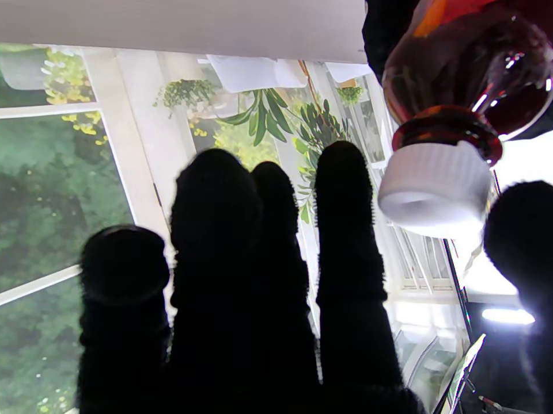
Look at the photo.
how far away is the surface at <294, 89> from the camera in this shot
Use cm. 76.6cm
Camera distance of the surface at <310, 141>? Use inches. 30.7in
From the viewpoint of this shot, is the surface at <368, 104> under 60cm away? no
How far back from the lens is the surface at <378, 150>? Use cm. 112.7cm
